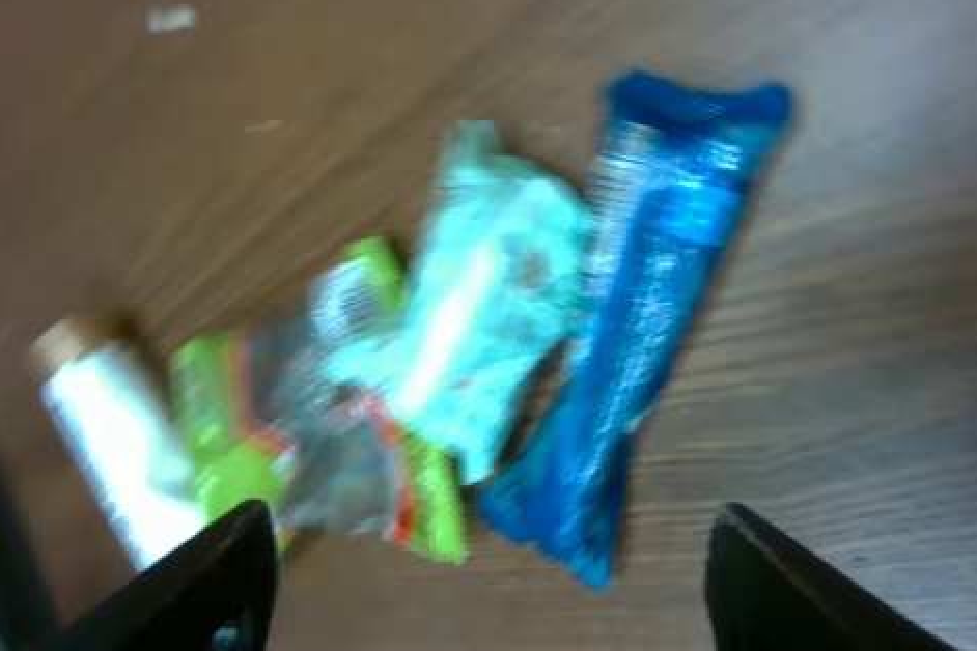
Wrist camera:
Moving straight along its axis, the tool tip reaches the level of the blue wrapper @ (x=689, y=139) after 5.3 in.
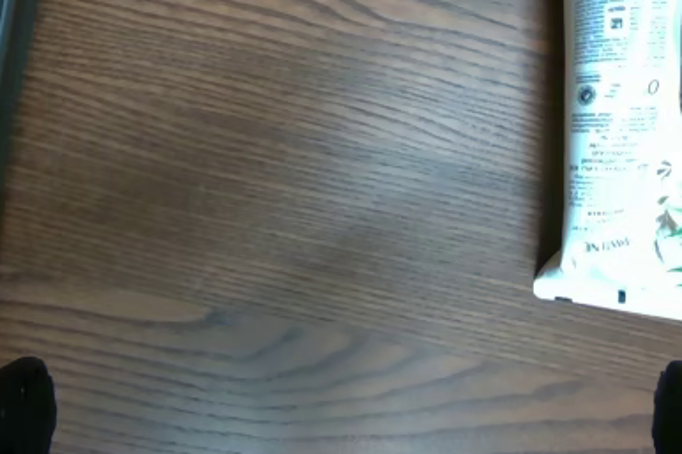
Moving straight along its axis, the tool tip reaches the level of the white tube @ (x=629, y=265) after 5.2 in.
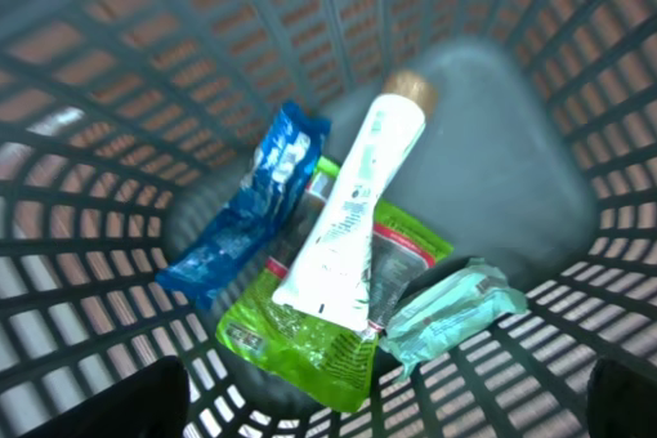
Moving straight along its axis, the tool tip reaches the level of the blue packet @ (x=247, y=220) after 10.1 in.
